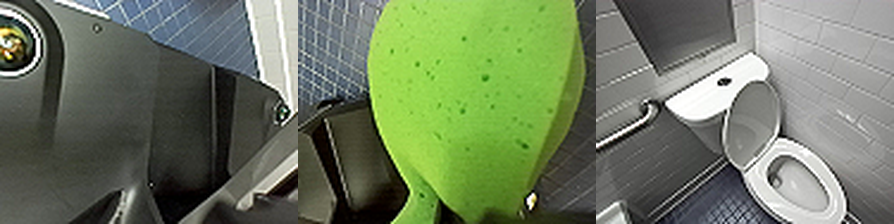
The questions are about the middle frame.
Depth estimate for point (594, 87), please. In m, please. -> 0.488 m
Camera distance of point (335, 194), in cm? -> 48.4 cm
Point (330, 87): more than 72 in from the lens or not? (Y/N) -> N
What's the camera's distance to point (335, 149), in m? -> 0.488 m
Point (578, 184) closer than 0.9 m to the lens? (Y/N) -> Y
